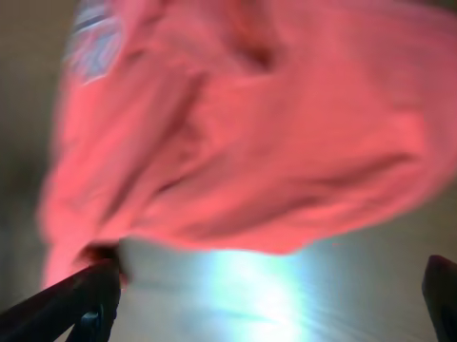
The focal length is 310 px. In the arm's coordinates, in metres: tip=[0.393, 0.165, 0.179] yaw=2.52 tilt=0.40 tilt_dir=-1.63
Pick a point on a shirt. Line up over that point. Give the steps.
Shirt: at (271, 123)
Spot straight below the gripper: (315, 188)
Error right in the picture ≈ -0.041 m
Error up in the picture ≈ 0.059 m
Picture right, in the arm's axes = (cos(yaw), sin(yaw)) = (cos(2.52), sin(2.52)) = (-0.813, 0.582)
Picture up, in the arm's axes = (-sin(yaw), cos(yaw)) = (-0.582, -0.813)
Move = error right * picture right + error up * picture up = -0.041 * (-0.813, 0.582) + 0.059 * (-0.582, -0.813) = (-0.001, -0.072) m
New position = tip + move = (0.393, 0.165) + (-0.001, -0.072) = (0.392, 0.093) m
Length of the move = sqrt((-0.001)^2 + (-0.072)^2) = 0.072 m
Lined up before moving (within 0.02 m)? 0.072 >= 0.02, so no
